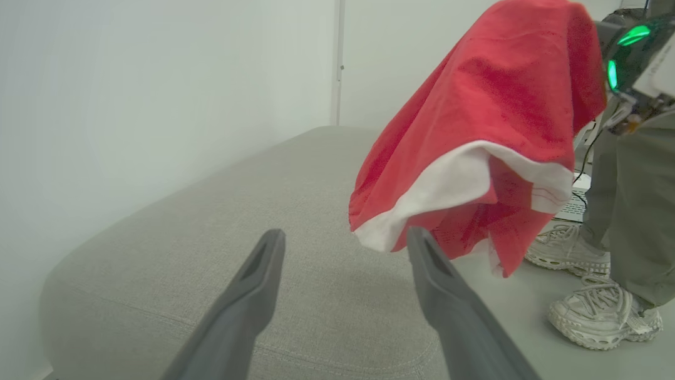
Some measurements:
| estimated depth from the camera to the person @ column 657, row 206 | 20.4 inches |
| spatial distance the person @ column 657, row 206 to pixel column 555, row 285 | 17.1 inches |
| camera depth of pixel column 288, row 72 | 49.7 inches |
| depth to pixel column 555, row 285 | 33.9 inches |
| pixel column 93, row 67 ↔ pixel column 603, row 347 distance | 47.4 inches |
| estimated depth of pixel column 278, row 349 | 11.9 inches |
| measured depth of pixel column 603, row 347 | 24.8 inches |
